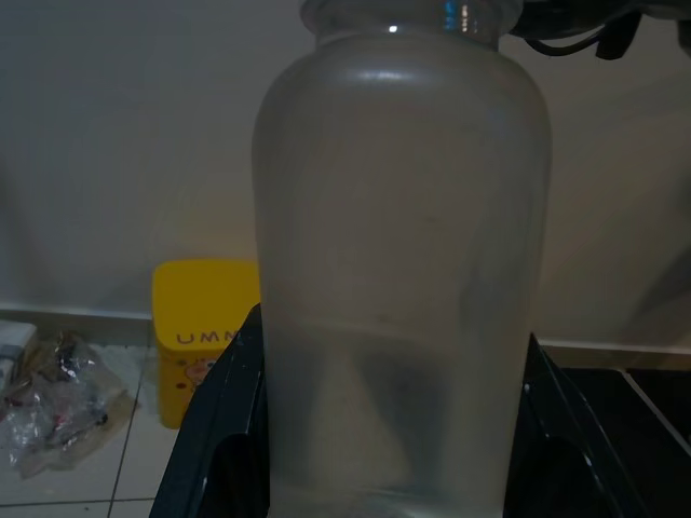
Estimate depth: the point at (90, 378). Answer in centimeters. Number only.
81.9
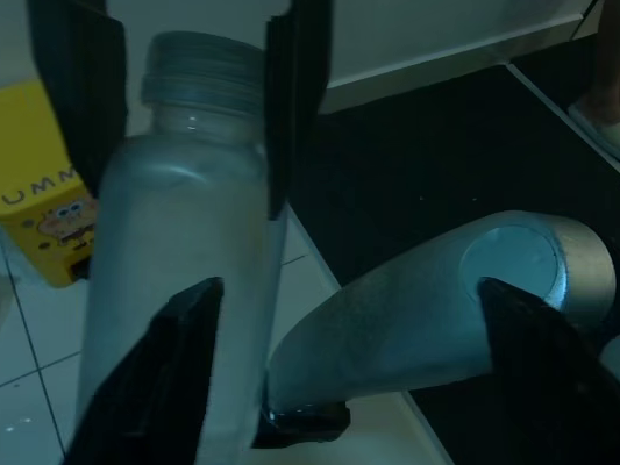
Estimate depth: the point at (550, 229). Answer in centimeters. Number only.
24.3
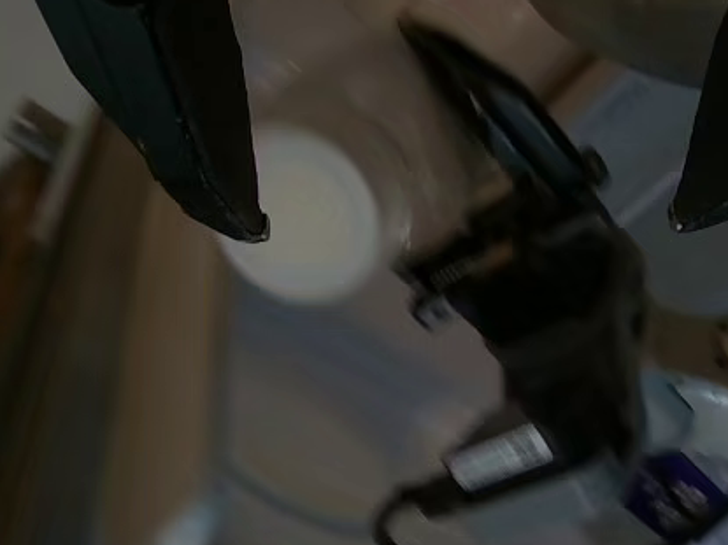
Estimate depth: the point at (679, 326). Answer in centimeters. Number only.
26.7
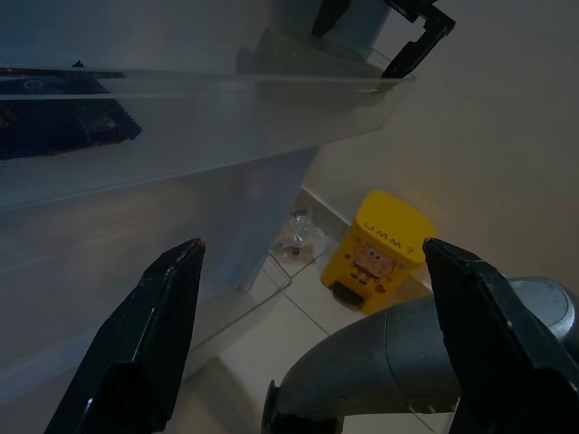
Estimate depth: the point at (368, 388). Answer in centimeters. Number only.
34.5
